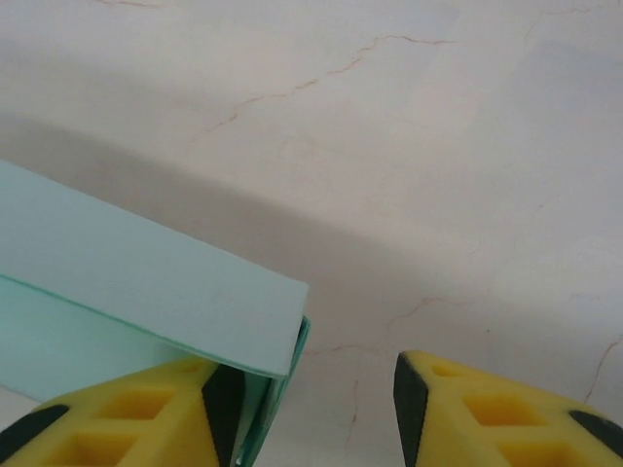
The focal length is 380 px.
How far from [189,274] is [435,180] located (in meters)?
0.205

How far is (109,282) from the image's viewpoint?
8.2 cm

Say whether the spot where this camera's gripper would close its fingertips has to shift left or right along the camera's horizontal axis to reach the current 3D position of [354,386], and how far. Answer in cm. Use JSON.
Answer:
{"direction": "right", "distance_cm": 2.2}

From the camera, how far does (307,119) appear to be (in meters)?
0.254

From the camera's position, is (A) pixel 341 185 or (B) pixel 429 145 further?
(B) pixel 429 145

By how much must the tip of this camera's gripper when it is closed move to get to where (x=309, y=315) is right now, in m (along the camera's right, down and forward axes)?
(-0.002, 0.010, 0.111)

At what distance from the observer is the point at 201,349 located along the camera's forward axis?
0.077 metres

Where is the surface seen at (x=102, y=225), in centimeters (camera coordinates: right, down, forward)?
(-4.9, -0.2, 9.0)

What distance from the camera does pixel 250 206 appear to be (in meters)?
0.223

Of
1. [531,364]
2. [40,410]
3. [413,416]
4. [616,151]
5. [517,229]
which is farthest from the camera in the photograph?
[616,151]

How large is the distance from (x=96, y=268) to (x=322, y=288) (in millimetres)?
141

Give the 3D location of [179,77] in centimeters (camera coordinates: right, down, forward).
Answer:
(-8.5, -10.2, 24.9)

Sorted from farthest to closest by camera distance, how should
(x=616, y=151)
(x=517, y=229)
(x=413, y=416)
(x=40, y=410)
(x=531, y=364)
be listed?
(x=616, y=151)
(x=517, y=229)
(x=531, y=364)
(x=413, y=416)
(x=40, y=410)

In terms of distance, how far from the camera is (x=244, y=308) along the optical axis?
3.35 inches

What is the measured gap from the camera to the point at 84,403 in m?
0.065

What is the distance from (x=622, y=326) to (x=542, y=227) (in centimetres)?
7.6

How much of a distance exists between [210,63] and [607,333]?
308 mm

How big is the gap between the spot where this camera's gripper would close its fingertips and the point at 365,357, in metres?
0.116

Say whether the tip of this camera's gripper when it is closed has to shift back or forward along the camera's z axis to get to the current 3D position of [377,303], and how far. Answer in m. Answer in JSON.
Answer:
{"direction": "forward", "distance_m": 0.120}

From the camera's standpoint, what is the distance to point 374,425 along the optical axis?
189mm

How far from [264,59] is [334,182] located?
0.346 ft

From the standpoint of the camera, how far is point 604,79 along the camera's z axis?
329mm

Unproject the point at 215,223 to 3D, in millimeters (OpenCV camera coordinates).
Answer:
(-53, -6, 215)

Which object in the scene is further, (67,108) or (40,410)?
(67,108)

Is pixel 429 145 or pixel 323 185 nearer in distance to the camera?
pixel 323 185

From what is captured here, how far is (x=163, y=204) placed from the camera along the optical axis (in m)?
0.214

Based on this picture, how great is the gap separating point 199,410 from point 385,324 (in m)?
0.155
